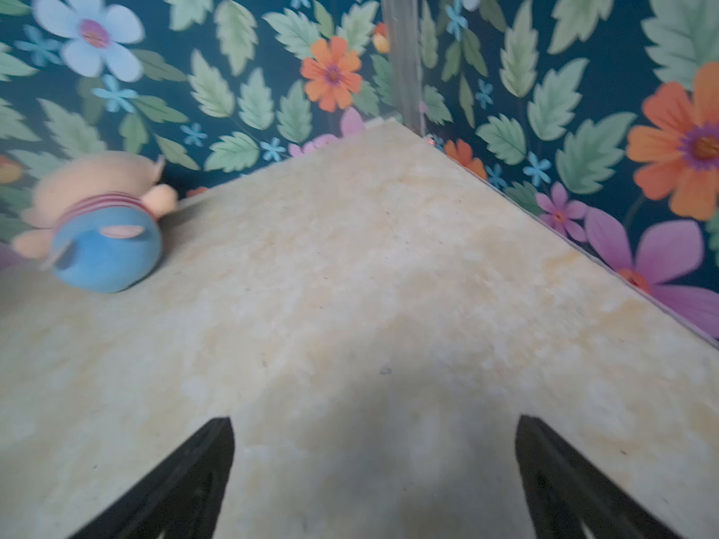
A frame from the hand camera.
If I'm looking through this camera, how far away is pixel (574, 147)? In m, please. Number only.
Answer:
0.255
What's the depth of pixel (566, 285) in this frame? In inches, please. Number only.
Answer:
8.8
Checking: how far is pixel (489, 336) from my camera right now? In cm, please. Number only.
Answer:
20.4
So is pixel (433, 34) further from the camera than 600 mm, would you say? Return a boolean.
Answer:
false
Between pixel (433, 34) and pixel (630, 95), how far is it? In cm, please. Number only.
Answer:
23.7
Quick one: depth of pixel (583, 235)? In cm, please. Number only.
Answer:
26.2
